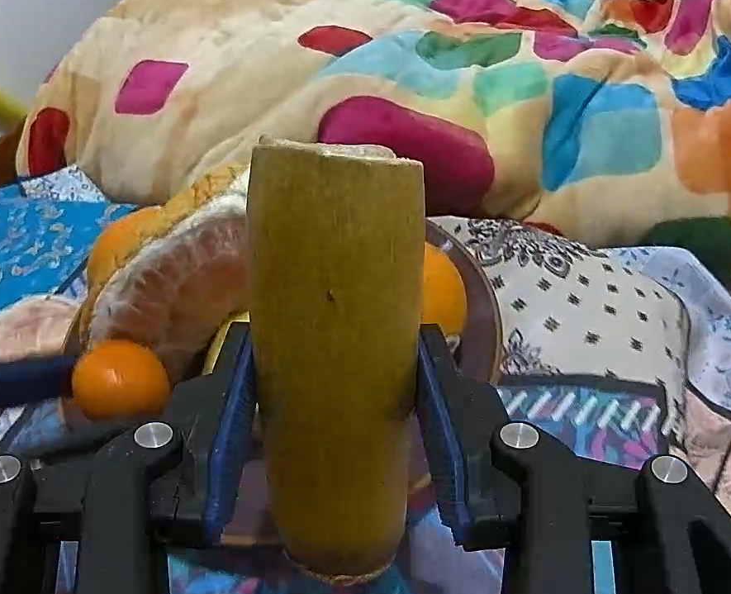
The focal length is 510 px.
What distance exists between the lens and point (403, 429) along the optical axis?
0.12 meters

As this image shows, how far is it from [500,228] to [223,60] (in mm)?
411

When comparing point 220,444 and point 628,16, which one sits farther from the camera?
point 628,16

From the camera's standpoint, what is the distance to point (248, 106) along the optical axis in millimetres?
489

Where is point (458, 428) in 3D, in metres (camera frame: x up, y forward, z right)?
(-0.023, 0.086, 0.016)

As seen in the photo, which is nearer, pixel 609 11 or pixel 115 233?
pixel 115 233

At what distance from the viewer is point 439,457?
8.7cm

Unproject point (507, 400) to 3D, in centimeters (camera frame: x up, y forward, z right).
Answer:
(-4.3, 20.1, 5.8)

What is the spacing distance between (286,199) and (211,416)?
4.2 cm

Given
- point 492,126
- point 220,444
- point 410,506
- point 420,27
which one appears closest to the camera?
point 220,444

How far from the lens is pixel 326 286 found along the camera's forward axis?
95mm

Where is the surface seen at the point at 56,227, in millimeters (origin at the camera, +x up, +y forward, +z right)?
(43, 313, -219)

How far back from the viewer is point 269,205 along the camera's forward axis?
94 millimetres

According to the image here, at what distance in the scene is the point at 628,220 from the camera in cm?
39.0

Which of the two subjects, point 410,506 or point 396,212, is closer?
point 396,212

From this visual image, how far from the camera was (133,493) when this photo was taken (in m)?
0.07

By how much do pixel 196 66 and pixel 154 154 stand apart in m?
0.13

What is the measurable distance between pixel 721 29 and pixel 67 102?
0.90 m

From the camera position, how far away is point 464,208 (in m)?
0.42

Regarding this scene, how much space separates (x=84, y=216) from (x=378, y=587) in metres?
0.30

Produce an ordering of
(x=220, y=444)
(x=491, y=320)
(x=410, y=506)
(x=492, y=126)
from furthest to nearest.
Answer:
(x=492, y=126) > (x=491, y=320) > (x=410, y=506) > (x=220, y=444)

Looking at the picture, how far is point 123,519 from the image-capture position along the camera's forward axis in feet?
0.20

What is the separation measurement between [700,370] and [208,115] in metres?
0.52
